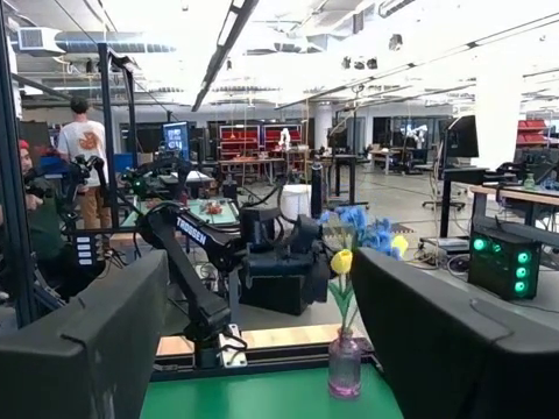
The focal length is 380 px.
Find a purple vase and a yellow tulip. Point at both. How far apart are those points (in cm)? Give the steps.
Purple vase: pixel (345, 353), depth ≈ 73.7 cm
Yellow tulip: pixel (341, 257), depth ≈ 63.8 cm
Difference across the image ≈ 20.4 cm
Depth difference = 73.7 − 63.8 = 9.9 cm
Distance = √(difference across the image² + depth difference²) = √(20.4² + 9.9²) = 22.7 cm
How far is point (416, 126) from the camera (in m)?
5.136
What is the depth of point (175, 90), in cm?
510.5
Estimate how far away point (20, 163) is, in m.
0.728
